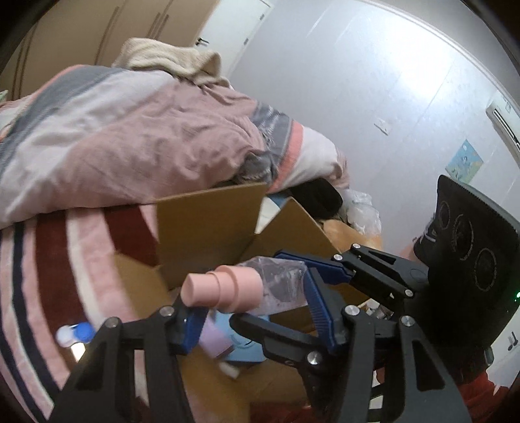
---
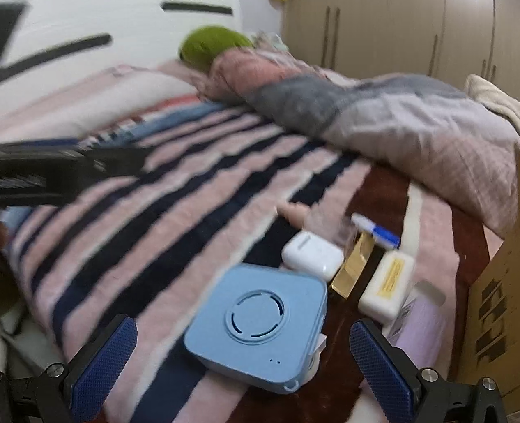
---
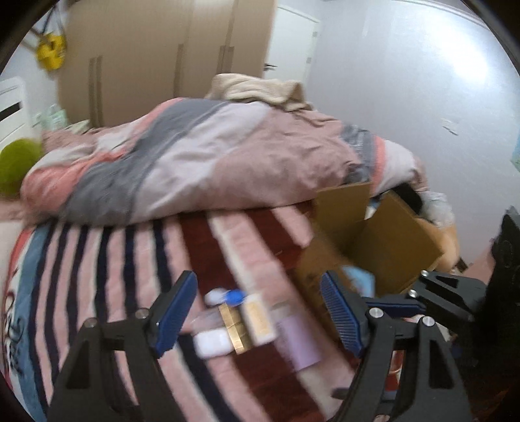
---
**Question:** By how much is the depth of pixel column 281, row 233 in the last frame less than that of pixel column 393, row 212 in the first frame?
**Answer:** 1152 millimetres

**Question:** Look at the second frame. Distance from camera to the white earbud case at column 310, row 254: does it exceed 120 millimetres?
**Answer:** Yes

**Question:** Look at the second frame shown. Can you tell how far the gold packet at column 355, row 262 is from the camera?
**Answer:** 218 millimetres

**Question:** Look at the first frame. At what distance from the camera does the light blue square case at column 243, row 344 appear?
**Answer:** 226 millimetres

